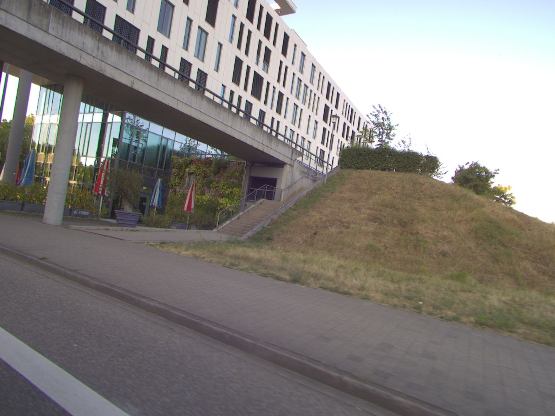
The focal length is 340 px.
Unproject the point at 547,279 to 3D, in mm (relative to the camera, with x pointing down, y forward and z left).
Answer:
(2406, 11772, -9489)

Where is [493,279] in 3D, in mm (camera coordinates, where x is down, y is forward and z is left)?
(2419, 11776, -7552)

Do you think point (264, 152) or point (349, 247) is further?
point (264, 152)

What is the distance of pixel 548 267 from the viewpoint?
12.4 metres

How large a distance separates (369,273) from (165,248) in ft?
19.9

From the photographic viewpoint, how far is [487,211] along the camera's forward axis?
662 inches

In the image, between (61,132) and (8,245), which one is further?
(61,132)

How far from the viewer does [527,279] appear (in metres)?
11.8

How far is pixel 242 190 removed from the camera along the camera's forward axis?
85.5ft

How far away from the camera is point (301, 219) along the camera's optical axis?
17.2m

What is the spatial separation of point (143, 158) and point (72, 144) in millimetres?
19287

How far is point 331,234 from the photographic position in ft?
51.2

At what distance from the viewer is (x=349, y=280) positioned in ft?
26.5

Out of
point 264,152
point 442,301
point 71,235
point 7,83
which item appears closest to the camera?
point 442,301

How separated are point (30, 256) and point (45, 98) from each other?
3244 cm

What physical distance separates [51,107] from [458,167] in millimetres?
34801

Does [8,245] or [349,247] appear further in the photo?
[349,247]

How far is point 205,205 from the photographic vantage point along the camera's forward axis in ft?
90.0

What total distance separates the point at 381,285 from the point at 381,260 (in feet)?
18.7

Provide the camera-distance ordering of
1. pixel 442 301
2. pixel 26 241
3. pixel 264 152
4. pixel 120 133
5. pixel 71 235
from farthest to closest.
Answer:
pixel 120 133, pixel 264 152, pixel 71 235, pixel 26 241, pixel 442 301

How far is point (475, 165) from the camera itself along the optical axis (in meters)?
23.5

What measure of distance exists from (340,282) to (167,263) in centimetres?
404

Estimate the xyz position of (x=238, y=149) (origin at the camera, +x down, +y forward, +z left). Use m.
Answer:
(-3.59, 22.15, 2.50)
